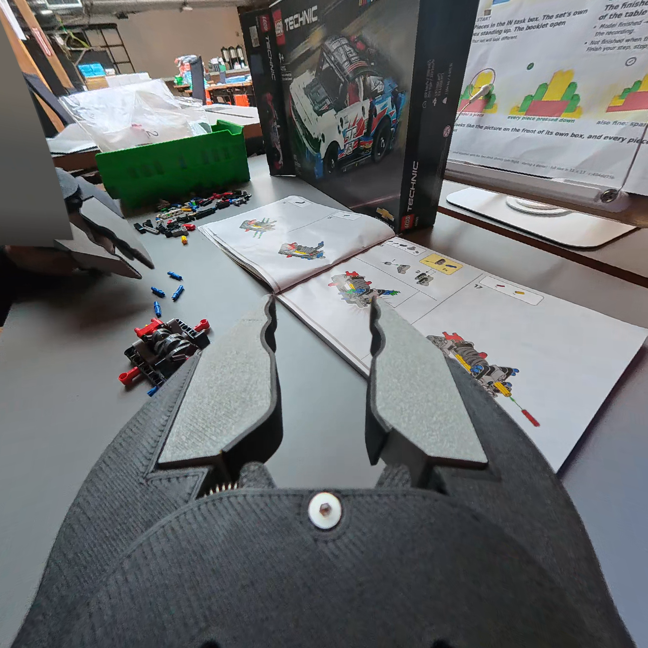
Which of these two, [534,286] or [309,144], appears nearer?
[534,286]

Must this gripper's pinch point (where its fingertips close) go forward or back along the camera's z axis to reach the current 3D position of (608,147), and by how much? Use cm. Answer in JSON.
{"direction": "forward", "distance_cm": 10.7}

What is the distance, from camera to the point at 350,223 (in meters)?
0.398

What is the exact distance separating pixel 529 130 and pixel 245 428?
0.419 metres

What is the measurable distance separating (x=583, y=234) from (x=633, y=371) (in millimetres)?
222

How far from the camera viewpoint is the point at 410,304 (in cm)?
27.1

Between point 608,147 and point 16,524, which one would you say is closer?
point 16,524

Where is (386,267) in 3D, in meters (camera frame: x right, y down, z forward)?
(0.074, -0.067, 0.321)

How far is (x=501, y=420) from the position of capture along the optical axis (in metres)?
0.072

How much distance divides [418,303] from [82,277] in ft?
1.451

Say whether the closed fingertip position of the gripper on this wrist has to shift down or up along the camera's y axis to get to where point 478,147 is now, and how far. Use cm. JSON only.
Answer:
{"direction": "up", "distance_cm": 20.6}

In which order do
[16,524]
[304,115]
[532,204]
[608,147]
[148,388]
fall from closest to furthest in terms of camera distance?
[16,524] < [148,388] < [608,147] < [532,204] < [304,115]

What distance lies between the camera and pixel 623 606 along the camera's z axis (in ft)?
0.395

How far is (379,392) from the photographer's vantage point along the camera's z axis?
0.079 m

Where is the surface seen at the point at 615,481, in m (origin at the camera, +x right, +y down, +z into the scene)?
(0.165, 0.089, 0.154)

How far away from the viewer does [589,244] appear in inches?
12.67

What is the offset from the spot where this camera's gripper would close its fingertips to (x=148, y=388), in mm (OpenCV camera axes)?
(-148, 69, 76)

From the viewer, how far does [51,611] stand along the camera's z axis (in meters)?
0.041

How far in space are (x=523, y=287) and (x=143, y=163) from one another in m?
0.658

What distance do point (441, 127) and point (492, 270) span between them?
0.567 ft

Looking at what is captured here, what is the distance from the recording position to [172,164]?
21.43 inches

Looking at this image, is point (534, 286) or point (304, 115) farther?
point (304, 115)

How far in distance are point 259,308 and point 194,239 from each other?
38.4 cm

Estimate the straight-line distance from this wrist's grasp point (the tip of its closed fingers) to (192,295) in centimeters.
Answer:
23.2

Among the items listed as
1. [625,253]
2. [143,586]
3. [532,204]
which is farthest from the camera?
[532,204]

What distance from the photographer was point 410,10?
0.245 m

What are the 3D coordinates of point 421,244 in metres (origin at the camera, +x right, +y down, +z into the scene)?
(0.129, -0.106, 0.361)
